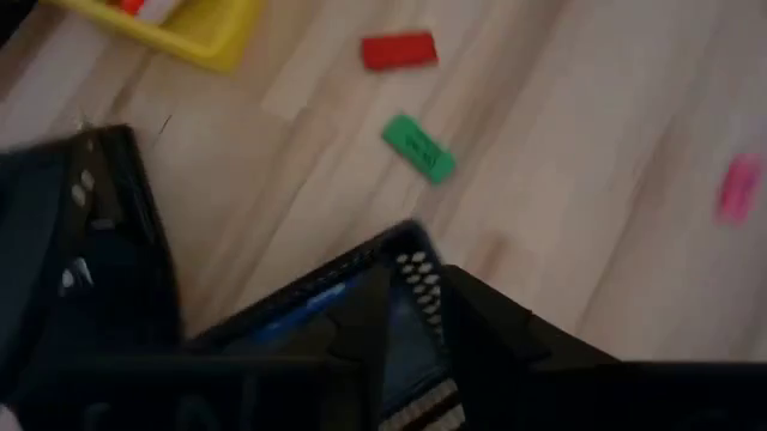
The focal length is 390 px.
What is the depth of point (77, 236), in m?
0.151
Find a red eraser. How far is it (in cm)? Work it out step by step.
Position in the image: (403, 49)
Edges: (362, 55), (434, 45)
Size in pixels = √((434 - 362)² + (55 - 45)²) = 73 px
True size ≈ 4.8 cm
Distance from the camera = focal length · true size / size in pixels = 390 · 4.8 / 73 = 25.6 cm
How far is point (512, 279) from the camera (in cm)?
25.8
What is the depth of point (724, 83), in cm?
29.9
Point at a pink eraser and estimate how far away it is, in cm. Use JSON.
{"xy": [744, 172], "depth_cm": 29.5}
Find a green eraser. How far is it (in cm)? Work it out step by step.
Position in the image: (414, 144)
Edges: (390, 121), (448, 174)
Size in pixels = √((448 - 390)² + (174 - 121)²) = 79 px
True size ≈ 5.1 cm
Distance from the camera = focal length · true size / size in pixels = 390 · 5.1 / 79 = 25.2 cm
